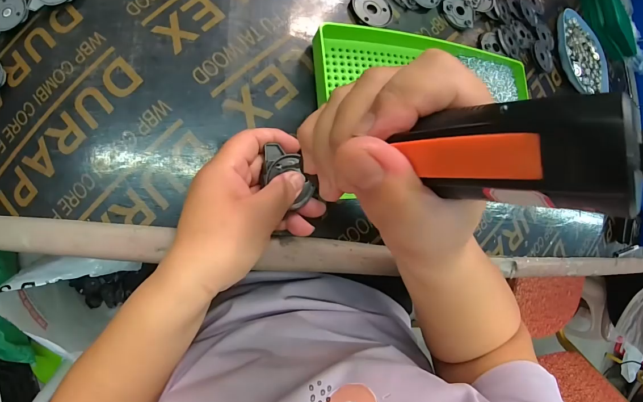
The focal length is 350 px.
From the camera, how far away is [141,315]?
20.8 cm

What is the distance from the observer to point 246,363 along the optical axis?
0.859ft

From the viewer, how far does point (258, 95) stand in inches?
11.45

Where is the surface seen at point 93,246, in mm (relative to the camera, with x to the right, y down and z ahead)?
(-193, 36, 251)

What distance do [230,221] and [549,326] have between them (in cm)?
107.4

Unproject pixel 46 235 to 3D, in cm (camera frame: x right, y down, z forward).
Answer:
(-24.0, 2.6, 23.8)

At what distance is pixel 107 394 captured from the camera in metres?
0.204

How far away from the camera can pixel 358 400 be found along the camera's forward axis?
0.690ft

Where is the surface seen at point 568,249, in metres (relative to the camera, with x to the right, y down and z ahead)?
(0.383, 0.058, 0.429)

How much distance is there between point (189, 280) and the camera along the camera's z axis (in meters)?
0.207

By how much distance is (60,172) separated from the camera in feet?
0.800

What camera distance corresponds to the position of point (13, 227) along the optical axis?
22.9cm

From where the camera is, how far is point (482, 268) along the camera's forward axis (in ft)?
0.746
